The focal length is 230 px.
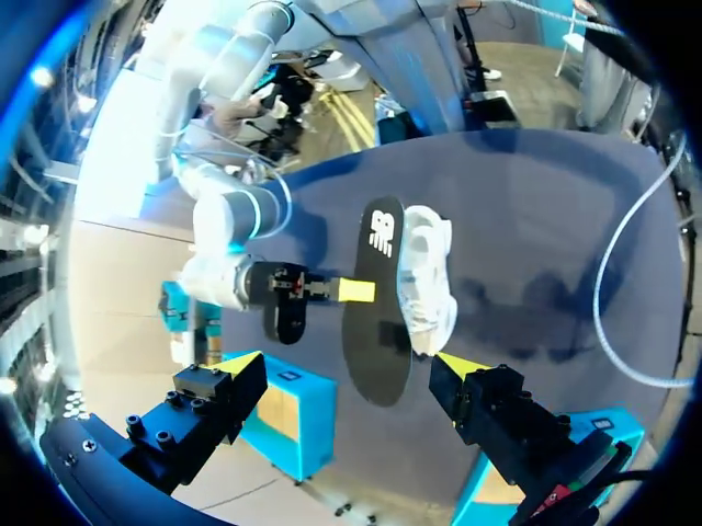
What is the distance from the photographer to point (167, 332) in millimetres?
1757

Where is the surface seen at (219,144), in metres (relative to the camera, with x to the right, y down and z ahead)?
(-1.149, -1.107, 1.613)

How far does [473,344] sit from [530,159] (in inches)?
16.88

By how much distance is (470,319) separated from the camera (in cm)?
41.2

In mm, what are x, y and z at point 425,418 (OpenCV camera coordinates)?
(170, 337, 424)

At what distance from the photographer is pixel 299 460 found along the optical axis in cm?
42.7

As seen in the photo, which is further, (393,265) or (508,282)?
(508,282)

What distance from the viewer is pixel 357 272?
11.15 inches

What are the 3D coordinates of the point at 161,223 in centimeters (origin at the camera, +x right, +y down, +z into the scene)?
(-169.9, -41.3, 156.8)

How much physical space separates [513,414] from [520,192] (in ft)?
1.635

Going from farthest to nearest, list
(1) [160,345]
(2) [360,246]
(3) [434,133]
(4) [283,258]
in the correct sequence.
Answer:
(1) [160,345], (3) [434,133], (4) [283,258], (2) [360,246]

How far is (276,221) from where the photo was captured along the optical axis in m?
0.470

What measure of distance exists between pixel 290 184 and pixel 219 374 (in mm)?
790

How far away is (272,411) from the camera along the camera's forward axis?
2.251 ft

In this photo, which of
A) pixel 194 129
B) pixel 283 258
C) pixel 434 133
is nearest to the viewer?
pixel 283 258

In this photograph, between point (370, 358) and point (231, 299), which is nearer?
point (370, 358)

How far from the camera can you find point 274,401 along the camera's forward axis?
2.242 ft

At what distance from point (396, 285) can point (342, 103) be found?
2.164m

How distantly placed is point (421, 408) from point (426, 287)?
299mm

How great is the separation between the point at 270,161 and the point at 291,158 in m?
0.226

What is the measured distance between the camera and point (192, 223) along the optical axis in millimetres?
1789

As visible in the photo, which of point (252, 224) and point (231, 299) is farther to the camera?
point (252, 224)

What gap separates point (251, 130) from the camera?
1.613 meters
